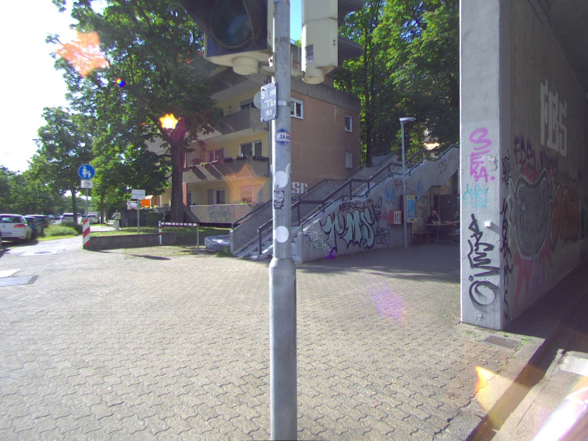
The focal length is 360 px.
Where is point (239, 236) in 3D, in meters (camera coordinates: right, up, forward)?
(-1.82, -0.52, 12.23)

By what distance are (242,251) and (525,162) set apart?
8.63m

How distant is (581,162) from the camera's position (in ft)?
32.5

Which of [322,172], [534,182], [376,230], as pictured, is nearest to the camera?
[534,182]

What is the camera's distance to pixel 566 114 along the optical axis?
26.3 feet

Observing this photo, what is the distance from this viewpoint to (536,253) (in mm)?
5970

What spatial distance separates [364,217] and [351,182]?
5077 millimetres

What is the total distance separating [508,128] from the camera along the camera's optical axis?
15.5 feet

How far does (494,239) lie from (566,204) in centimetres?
479

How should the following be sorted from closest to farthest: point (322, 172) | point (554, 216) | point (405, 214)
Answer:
1. point (554, 216)
2. point (405, 214)
3. point (322, 172)

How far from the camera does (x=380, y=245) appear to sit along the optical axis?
12771 mm

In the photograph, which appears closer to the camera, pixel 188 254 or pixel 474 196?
pixel 474 196

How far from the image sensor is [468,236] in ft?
16.2

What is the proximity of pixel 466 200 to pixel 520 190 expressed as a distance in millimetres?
946

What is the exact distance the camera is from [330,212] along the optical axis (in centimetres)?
1080

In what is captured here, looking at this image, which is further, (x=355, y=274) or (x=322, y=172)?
(x=322, y=172)

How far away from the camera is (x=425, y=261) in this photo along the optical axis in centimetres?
1006

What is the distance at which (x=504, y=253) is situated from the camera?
15.3 feet

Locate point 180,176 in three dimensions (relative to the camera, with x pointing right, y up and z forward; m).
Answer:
(-8.44, 3.16, 26.96)

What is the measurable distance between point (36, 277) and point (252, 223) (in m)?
6.39

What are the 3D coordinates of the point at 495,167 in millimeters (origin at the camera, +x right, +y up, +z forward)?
(2556, 655, 4692)

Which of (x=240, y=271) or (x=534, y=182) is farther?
(x=240, y=271)

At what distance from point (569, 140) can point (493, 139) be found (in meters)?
5.26
